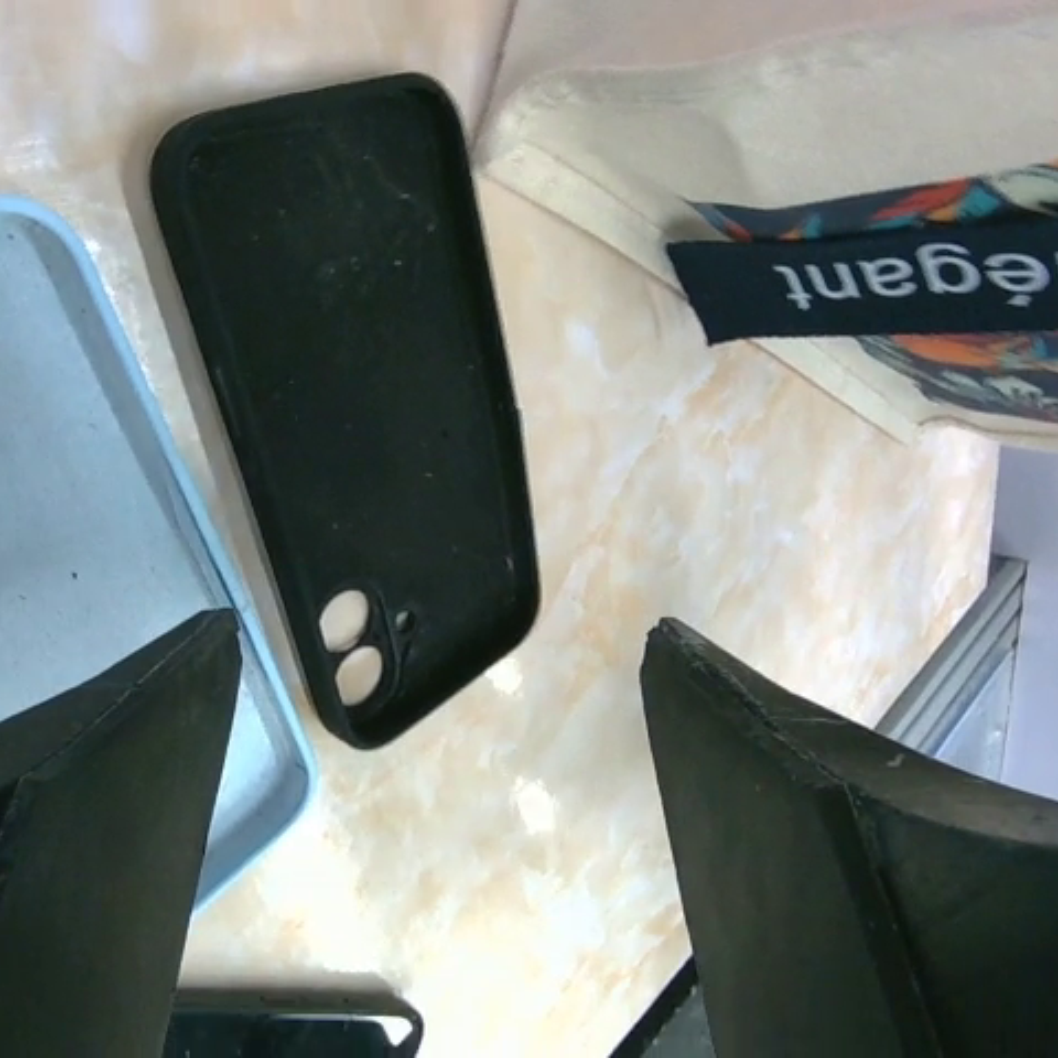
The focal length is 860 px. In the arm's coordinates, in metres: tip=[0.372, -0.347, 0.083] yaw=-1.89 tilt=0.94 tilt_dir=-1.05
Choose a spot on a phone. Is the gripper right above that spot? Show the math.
Phone: at (214, 1023)
Spot straight below the gripper: (248, 569)
Offset right in the image ≈ -0.016 m
Offset up in the image ≈ -0.113 m
Image right, in the arm's axes = (cos(yaw), sin(yaw)) = (cos(-1.89), sin(-1.89)) = (-0.314, -0.949)
Image up, in the arm's axes = (-sin(yaw), cos(yaw)) = (0.949, -0.314)
Move = offset right × image right + offset up × image up = -0.016 × (-0.314, -0.949) + (-0.113) × (0.949, -0.314) = (-0.102, 0.051) m
Target = tip + move = (0.372, -0.347) + (-0.102, 0.051) = (0.270, -0.296) m
Distance to move = √((-0.102)² + 0.051²) = 0.114 m
Lined up (within 0.02 m)? 0.114 ≥ 0.02, so no
